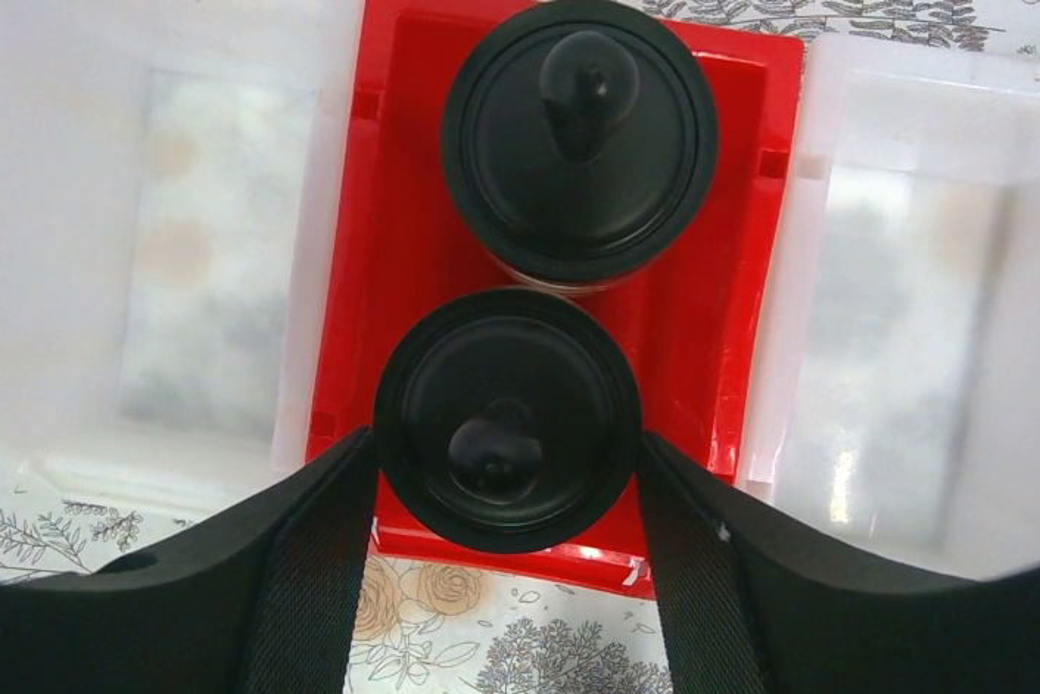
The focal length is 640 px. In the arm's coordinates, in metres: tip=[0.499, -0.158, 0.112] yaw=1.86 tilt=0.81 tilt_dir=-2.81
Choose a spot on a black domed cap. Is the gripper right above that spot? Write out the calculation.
Black domed cap: pixel (508, 404)
Spot straight below the gripper: (510, 439)
Offset right in the picture ~ 0.002 m
Offset up in the picture ~ 0.012 m
Picture right, in the arm's axes = (cos(yaw), sin(yaw)) = (cos(1.86), sin(1.86)) = (-0.285, 0.958)
Picture up, in the arm's axes = (-sin(yaw), cos(yaw)) = (-0.958, -0.285)
Move = offset right * picture right + offset up * picture up = 0.002 * (-0.285, 0.958) + 0.012 * (-0.958, -0.285) = (-0.012, -0.002) m
Goal = tip + move = (0.499, -0.158) + (-0.012, -0.002) = (0.487, -0.160) m
Distance to move = sqrt((-0.012)**2 + (-0.002)**2) = 0.012 m
Lined up (within 0.02 m)? 0.012 < 0.02, so yes
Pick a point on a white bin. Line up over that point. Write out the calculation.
White bin: pixel (145, 128)
Spot straight below the gripper: (510, 439)
Offset right in the picture ~ -0.153 m
Offset up in the picture ~ 0.104 m
Picture right, in the arm's axes = (cos(yaw), sin(yaw)) = (cos(1.86), sin(1.86)) = (-0.285, 0.958)
Picture up, in the arm's axes = (-sin(yaw), cos(yaw)) = (-0.958, -0.285)
Move = offset right * picture right + offset up * picture up = -0.153 * (-0.285, 0.958) + 0.104 * (-0.958, -0.285) = (-0.056, -0.176) m
Goal = tip + move = (0.499, -0.158) + (-0.056, -0.176) = (0.443, -0.334) m
Distance to move = sqrt((-0.056)**2 + (-0.176)**2) = 0.185 m
Lined up before the move (within 0.02 m)? 0.185 >= 0.02, so no
